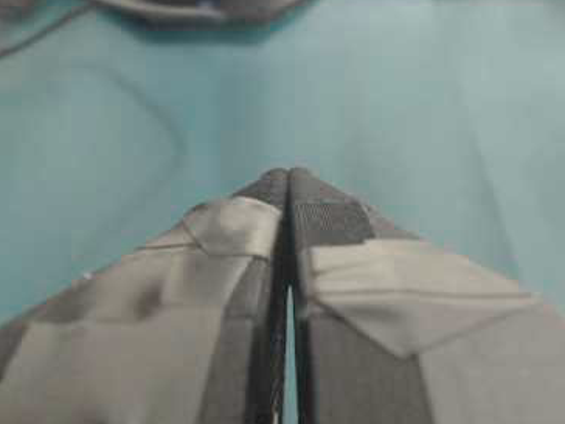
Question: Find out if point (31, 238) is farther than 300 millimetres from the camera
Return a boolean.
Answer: true

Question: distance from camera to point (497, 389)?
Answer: 90 millimetres

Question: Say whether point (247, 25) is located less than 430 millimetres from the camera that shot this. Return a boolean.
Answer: false

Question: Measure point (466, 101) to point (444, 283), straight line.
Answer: 609 millimetres

